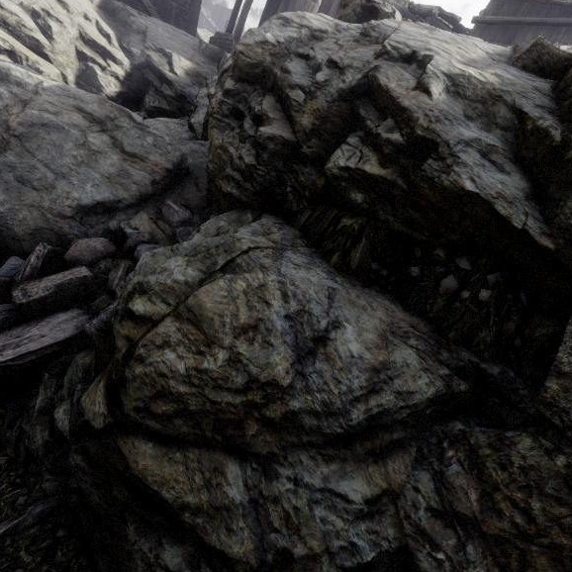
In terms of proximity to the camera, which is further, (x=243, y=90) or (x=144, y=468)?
(x=243, y=90)

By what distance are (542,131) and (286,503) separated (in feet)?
14.2

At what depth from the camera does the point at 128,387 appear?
267cm

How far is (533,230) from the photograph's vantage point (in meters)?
2.94

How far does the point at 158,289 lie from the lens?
10.2 feet

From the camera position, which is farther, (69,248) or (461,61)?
(69,248)

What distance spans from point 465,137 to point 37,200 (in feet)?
23.3

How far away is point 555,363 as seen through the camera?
2805mm

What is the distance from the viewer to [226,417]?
8.56 ft

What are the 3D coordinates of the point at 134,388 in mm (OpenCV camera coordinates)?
(-1285, 868, 2658)

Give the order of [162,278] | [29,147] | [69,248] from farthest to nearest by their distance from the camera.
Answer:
[29,147]
[69,248]
[162,278]

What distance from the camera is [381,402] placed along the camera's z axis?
2.86 m

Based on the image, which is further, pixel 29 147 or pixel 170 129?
pixel 170 129

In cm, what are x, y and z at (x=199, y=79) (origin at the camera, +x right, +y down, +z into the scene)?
(-414, -982, 1515)

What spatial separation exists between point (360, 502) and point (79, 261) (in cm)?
559

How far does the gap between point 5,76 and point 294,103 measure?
631 cm

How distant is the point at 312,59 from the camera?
5136mm

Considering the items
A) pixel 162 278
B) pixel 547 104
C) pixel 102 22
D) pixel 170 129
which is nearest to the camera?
pixel 162 278

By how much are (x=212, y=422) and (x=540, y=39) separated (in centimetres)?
594

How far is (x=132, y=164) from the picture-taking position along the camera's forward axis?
6.73 metres

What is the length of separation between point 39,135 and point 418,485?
843cm

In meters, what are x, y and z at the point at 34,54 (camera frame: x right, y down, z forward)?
(-9.22, -8.43, 11.58)

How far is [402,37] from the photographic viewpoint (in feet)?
14.7
